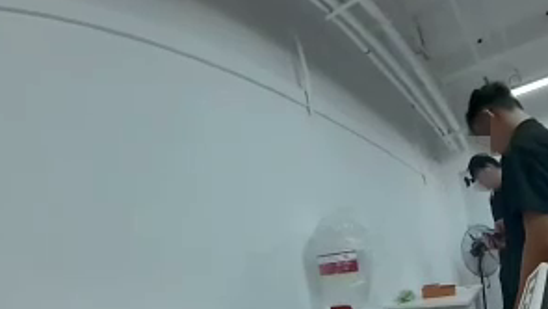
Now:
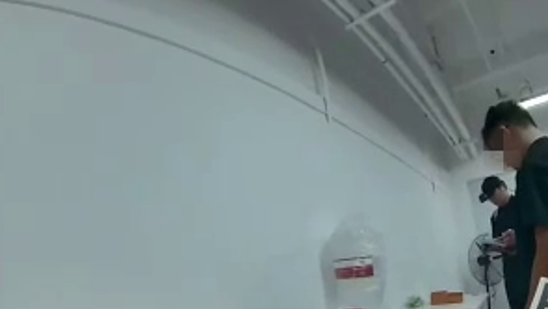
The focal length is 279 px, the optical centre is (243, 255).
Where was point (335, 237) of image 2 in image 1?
[318, 232]
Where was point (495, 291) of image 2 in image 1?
[489, 282]
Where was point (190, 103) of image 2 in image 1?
[160, 99]
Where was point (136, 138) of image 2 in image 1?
[103, 138]
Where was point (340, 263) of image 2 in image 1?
[324, 258]
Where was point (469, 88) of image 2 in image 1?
[457, 78]
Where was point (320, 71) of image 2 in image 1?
[301, 64]
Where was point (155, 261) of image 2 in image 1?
[124, 263]
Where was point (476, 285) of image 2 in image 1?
[470, 277]
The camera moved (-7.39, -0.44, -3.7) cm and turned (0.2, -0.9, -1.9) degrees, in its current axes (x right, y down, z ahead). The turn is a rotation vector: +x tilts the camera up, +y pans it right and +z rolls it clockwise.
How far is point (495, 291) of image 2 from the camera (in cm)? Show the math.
Match in image 1: (489, 282)
Lens distortion: too large to triangulate
Estimated depth ≈ 317.2 cm
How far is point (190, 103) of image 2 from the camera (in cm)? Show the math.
Match in image 1: (160, 99)
Lens distortion: too large to triangulate
Estimated depth ≈ 103.1 cm
